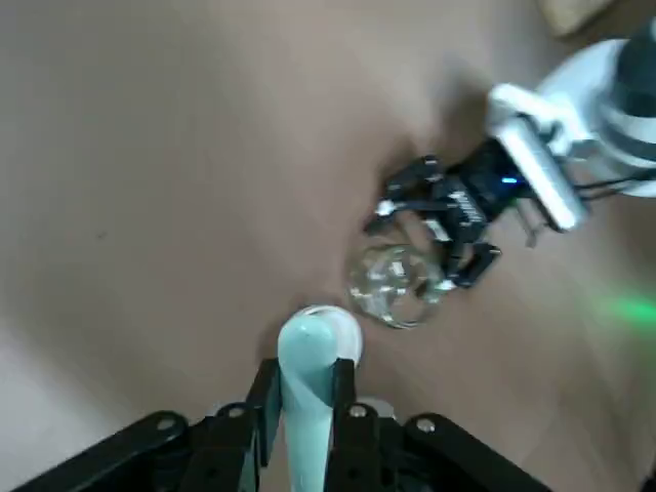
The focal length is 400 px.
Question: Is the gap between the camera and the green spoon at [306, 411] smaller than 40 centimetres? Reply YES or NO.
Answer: YES

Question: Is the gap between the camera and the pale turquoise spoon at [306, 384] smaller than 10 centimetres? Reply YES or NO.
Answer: NO

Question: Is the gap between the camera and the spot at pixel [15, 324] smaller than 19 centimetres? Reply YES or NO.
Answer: NO

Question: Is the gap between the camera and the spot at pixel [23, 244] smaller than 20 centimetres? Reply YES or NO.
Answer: NO

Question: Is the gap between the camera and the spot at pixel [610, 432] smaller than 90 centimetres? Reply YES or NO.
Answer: YES

